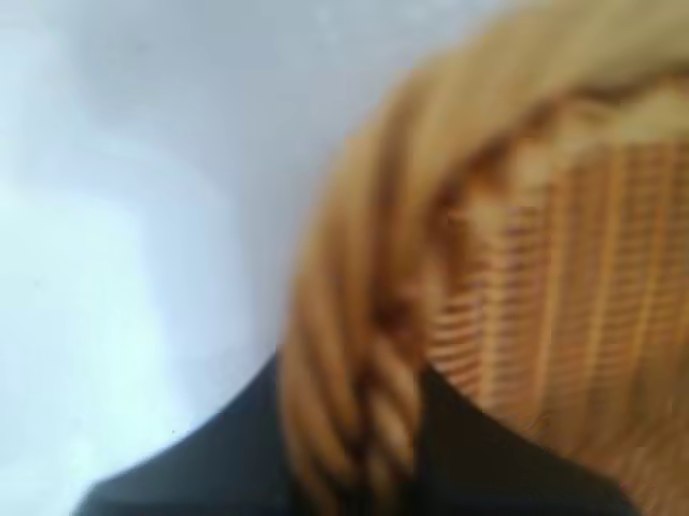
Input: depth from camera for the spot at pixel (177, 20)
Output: The spot at pixel (177, 20) sits about 130 millimetres away.
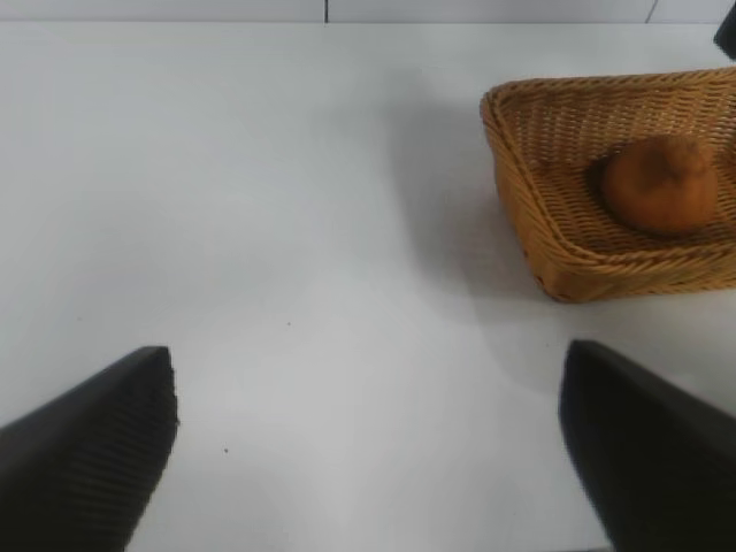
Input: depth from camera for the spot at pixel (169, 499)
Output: The spot at pixel (169, 499) sits about 344 millimetres away.
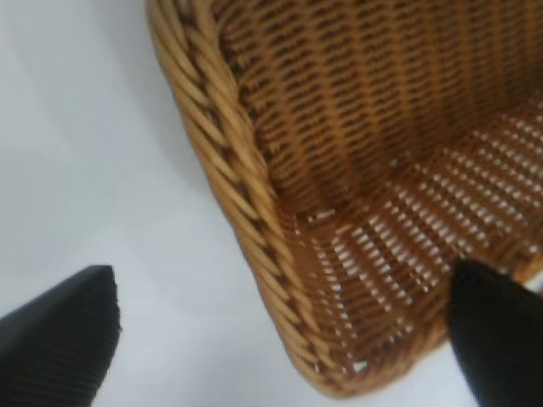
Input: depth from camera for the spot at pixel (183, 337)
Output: The spot at pixel (183, 337) sits about 284 millimetres away.
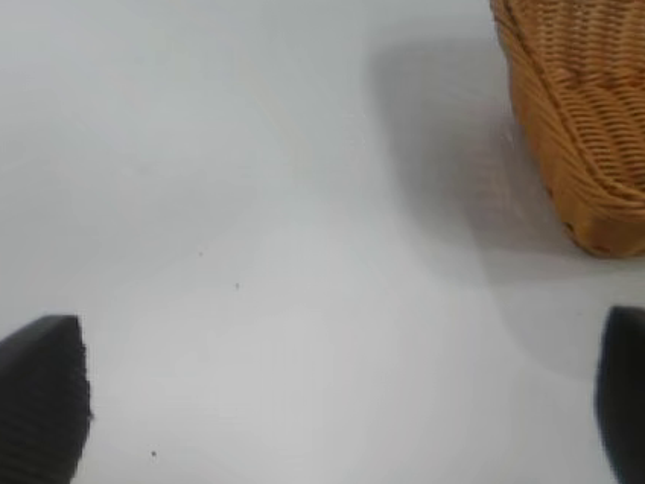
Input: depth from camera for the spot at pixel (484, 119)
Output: The spot at pixel (484, 119) sits about 512 millimetres away.
